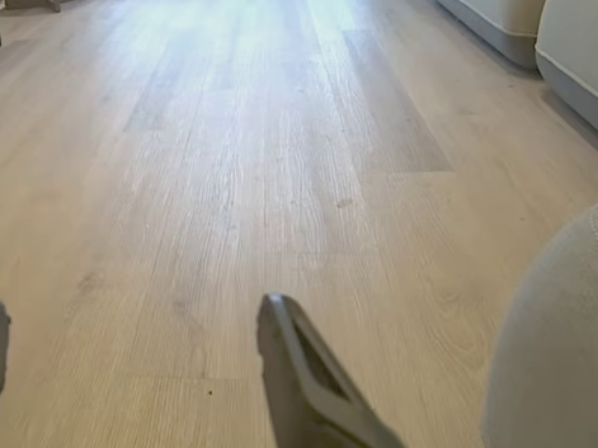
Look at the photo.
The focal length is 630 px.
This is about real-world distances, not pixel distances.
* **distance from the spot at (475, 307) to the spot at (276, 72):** 1.26 meters
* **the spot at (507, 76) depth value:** 1.90 meters
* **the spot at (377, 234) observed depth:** 1.16 meters
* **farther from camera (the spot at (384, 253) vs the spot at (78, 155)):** the spot at (78, 155)
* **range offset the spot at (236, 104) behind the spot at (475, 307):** 0.81 meters
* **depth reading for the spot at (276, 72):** 2.05 meters
